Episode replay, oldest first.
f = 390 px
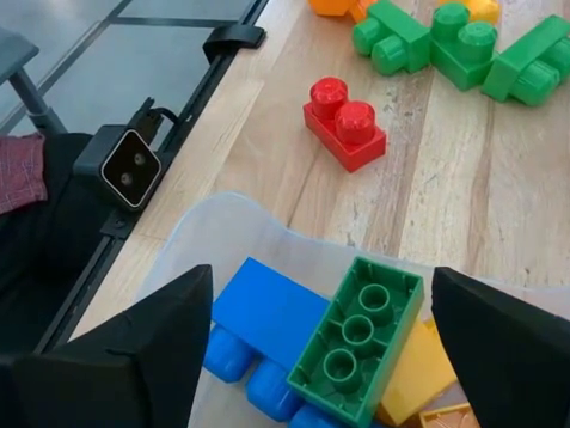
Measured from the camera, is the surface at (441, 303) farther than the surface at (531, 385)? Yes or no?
Yes.
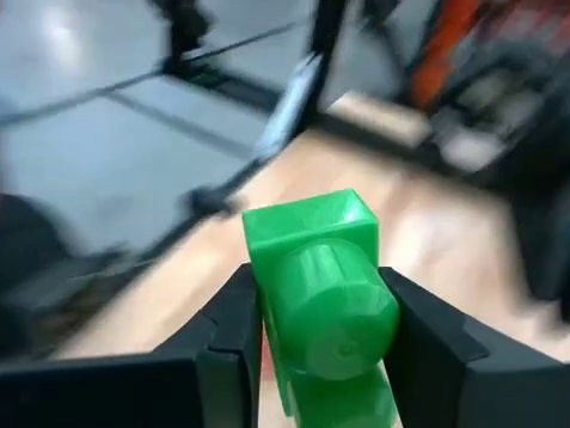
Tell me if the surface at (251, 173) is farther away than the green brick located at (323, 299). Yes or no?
Yes.
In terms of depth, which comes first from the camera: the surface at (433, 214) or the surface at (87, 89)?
The surface at (433, 214).
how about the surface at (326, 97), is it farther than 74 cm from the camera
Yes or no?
No.
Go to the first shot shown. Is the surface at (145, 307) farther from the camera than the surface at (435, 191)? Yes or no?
No.
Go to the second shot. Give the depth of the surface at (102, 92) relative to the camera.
Around 211.8 cm.
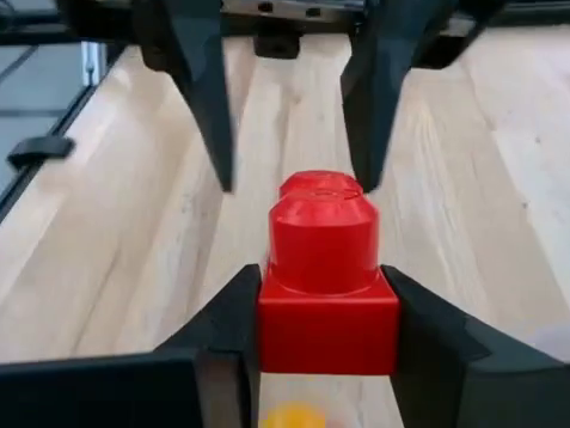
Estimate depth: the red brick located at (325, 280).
Around 8.2 cm.
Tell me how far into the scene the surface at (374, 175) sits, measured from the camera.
Around 13.7 cm.
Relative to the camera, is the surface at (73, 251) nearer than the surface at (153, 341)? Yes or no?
No.
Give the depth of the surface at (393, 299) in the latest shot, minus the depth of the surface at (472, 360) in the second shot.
2.5 cm.
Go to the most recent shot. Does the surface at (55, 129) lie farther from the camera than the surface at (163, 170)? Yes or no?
Yes.
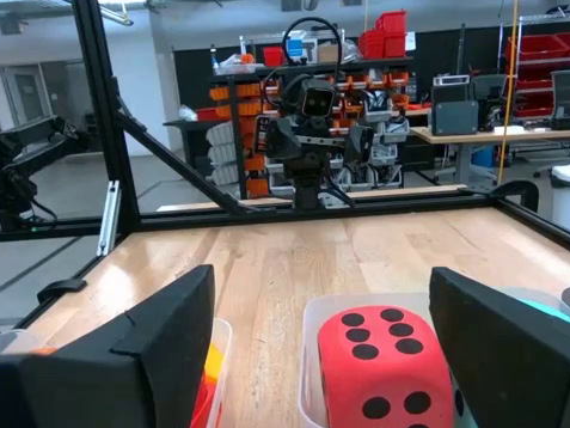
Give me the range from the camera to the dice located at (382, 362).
Around 23.3 cm.
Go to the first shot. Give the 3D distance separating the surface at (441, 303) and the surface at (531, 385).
Around 3.1 cm.
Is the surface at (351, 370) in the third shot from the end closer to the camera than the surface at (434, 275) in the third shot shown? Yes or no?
Yes.
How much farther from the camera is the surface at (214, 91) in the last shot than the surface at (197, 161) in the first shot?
239.1 cm.
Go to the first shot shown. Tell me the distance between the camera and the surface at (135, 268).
Around 26.2 cm.
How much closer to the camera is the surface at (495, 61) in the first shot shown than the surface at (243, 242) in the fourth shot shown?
41.3 cm.
